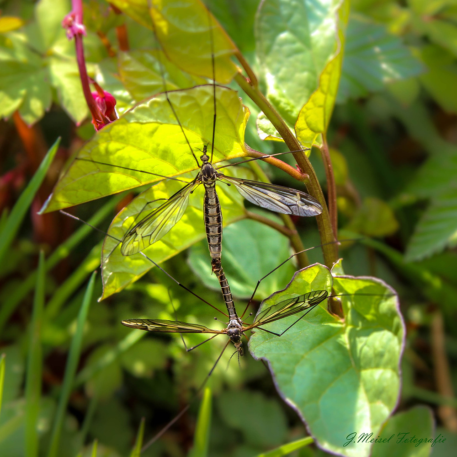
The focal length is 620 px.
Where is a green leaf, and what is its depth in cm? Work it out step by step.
Position in the image: (153, 143)
Edges: (41, 209), (241, 103)
Span in the image = √((241 − 41)² + (209 − 103)²) = 226 px
Actual span ≈ 3.6 cm
Distance from the camera = focal length × actual span / span in the image = 620 × 3.6 / 226 = 9.9 cm
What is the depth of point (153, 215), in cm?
10.9
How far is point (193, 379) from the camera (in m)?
0.147
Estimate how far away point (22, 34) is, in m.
0.145
